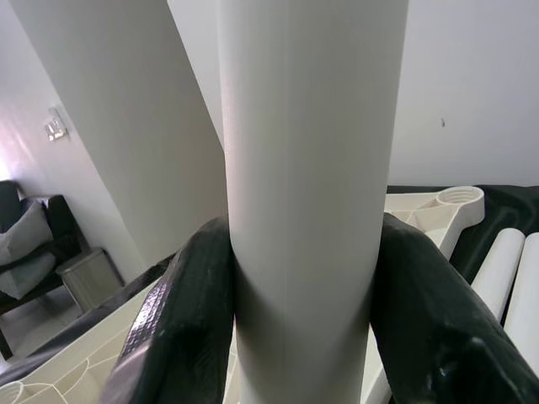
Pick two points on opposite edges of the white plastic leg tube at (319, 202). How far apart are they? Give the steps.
Real span ≈ 3.2 cm
Opposite edges: (228, 202), (383, 202)
Apparent span = 383 - 228 = 155 px
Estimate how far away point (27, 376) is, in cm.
34.5
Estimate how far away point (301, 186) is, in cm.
6.2
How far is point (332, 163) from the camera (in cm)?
6.1
